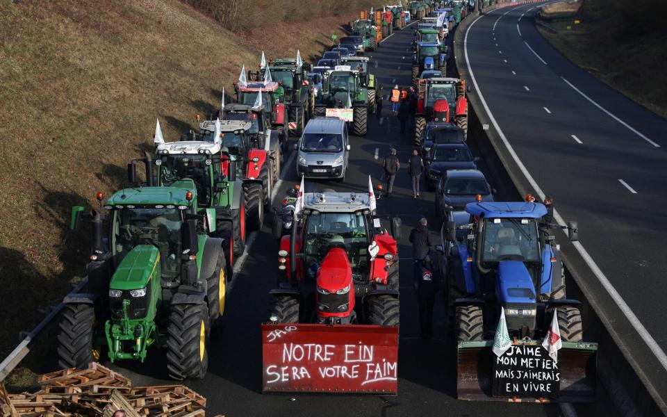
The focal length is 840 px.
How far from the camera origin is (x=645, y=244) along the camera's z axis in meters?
20.8

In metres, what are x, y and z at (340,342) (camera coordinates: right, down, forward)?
(0.10, 1.97, 12.42)

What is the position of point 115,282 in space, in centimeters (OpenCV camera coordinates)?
(-320, 109, 1237)

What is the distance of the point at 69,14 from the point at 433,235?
2030 cm

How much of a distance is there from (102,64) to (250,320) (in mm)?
19143

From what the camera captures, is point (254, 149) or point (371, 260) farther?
point (254, 149)

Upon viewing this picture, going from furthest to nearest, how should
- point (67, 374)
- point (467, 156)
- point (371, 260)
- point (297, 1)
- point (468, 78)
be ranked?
point (297, 1) → point (468, 78) → point (467, 156) → point (371, 260) → point (67, 374)

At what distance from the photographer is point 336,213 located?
14305 mm

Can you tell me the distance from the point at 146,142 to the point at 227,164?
9849 millimetres

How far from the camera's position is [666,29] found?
5872cm

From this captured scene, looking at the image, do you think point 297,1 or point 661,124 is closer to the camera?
point 661,124

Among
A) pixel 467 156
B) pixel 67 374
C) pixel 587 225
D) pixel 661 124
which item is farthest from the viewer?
pixel 661 124

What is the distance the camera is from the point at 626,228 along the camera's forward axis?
73.2 feet

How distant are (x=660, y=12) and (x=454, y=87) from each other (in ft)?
104

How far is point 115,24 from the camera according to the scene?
37.7 meters

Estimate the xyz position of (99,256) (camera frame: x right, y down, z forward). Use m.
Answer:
(-3.69, 0.75, 13.29)

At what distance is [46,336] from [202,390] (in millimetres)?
3226

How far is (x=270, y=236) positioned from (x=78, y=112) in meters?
9.06

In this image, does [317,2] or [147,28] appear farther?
[317,2]

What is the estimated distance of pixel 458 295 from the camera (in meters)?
14.2

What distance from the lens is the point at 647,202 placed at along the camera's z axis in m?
24.9

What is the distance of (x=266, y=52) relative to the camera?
174 feet

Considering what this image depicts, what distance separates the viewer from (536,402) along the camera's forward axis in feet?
40.5
